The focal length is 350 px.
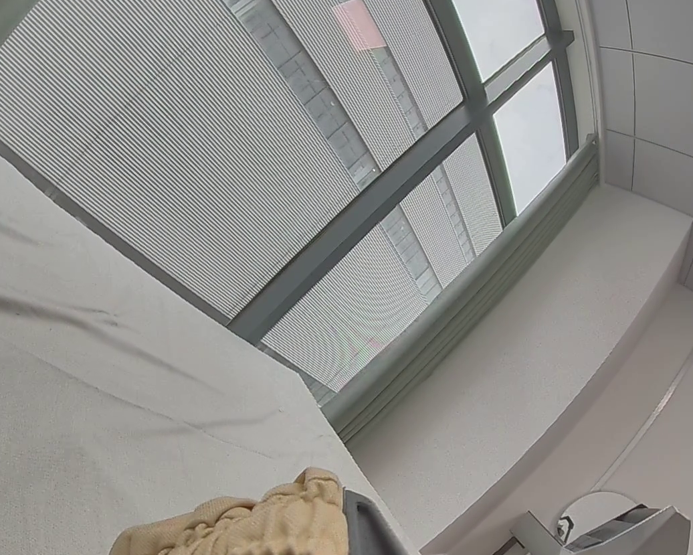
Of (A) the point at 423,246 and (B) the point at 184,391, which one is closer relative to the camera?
(B) the point at 184,391

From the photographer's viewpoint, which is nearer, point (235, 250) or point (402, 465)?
point (235, 250)

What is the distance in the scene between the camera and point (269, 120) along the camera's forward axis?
1236 millimetres

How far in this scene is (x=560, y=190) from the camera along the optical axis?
84.08 inches

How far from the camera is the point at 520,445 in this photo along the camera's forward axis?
1.650m

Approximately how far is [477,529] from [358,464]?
41.81 inches

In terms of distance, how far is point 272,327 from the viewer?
1.511m

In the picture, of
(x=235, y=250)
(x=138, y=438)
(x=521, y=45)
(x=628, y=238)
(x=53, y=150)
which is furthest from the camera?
(x=628, y=238)

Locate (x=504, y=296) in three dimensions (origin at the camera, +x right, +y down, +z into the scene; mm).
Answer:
(1042, 109, 2194)

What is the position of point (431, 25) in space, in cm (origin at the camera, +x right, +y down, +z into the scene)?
(39.6, -116.3, 140.9)

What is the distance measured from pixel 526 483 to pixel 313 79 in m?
2.721

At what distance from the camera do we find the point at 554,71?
1911 millimetres

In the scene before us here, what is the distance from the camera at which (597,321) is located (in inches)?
73.34

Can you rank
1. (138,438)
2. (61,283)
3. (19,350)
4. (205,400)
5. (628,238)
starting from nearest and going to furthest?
(19,350)
(138,438)
(61,283)
(205,400)
(628,238)

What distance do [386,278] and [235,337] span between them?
2.779 ft

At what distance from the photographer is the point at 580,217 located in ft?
7.572

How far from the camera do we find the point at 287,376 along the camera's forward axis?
4.860 feet

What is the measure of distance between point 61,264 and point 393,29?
149.4 cm

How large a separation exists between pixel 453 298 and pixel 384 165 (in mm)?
839

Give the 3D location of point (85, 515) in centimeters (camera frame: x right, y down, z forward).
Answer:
(-28.3, 25.2, 26.1)

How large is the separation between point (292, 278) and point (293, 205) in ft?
1.034

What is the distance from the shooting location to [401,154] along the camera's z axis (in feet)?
5.397

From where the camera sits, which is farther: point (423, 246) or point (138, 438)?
point (423, 246)
